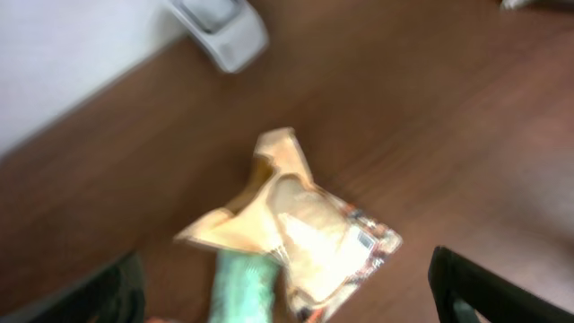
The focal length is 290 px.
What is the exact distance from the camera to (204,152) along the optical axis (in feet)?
1.387

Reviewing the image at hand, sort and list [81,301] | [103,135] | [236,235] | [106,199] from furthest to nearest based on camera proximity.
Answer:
[103,135], [106,199], [236,235], [81,301]

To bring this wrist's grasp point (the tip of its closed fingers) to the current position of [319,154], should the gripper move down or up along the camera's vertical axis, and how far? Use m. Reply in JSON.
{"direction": "up", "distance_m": 0.044}

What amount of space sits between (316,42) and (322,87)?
89 millimetres

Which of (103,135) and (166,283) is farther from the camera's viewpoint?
(103,135)

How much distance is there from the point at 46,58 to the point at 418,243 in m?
0.567

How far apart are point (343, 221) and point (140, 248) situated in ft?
0.881

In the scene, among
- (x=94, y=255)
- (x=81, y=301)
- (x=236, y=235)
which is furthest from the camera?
(x=94, y=255)

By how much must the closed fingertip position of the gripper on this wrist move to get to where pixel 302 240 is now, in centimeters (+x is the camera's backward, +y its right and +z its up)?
(-19.7, 1.6, -4.4)

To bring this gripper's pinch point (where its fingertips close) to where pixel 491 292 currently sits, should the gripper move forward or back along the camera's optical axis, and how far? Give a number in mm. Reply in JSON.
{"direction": "back", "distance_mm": 27}

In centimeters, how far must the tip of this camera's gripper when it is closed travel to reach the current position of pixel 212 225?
19.4

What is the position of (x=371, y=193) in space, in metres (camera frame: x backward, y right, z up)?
(-0.363, 0.105, -0.039)

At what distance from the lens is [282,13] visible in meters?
0.505

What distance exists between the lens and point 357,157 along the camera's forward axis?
0.384 metres

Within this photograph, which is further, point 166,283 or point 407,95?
point 407,95

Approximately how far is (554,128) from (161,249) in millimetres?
521

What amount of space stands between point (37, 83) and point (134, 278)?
19.88 inches

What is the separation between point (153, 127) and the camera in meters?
0.454

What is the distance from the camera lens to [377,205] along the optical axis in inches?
14.03

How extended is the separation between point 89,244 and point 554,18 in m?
0.733

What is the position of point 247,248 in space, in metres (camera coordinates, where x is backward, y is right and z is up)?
(-0.283, -0.039, -0.083)

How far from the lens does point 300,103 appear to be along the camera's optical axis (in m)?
0.429

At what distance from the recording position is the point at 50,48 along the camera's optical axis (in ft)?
1.361

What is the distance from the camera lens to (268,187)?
28.6 centimetres

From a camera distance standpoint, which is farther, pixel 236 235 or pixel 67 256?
pixel 67 256

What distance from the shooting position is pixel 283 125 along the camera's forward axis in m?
0.419

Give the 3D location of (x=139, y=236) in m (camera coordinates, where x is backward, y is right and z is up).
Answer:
(-0.390, -0.200, -0.100)
